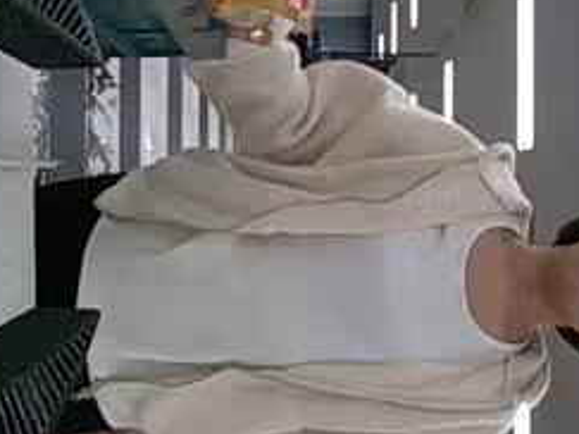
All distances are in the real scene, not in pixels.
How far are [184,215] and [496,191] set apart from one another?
40.3cm

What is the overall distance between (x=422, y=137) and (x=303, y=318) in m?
0.295

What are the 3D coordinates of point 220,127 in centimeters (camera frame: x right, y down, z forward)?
(-74.0, -95.9, 547.0)

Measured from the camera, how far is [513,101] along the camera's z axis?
431.1cm

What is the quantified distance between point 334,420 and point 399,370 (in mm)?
101

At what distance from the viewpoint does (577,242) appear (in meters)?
0.723

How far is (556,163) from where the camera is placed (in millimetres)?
3534

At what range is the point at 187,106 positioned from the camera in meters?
4.129

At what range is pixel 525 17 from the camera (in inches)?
154.83

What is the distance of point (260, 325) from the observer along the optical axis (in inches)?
25.05

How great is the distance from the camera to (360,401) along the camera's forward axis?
2.096ft

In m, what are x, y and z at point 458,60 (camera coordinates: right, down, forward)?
(1.958, -1.815, 5.927)

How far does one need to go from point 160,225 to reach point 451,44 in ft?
20.668

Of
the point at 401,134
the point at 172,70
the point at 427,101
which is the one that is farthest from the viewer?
the point at 427,101

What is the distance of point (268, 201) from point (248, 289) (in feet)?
0.365

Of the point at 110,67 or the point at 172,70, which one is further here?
the point at 172,70

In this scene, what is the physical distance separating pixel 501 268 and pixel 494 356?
0.377 feet

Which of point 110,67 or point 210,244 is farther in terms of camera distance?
point 110,67

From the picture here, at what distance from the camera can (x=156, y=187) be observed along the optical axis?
2.272ft

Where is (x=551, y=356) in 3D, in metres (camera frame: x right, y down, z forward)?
(1.787, 0.950, 3.602)

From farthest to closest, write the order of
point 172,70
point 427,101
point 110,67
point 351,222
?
point 427,101
point 172,70
point 110,67
point 351,222

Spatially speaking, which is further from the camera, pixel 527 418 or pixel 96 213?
pixel 527 418

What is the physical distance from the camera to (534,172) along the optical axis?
12.719 ft
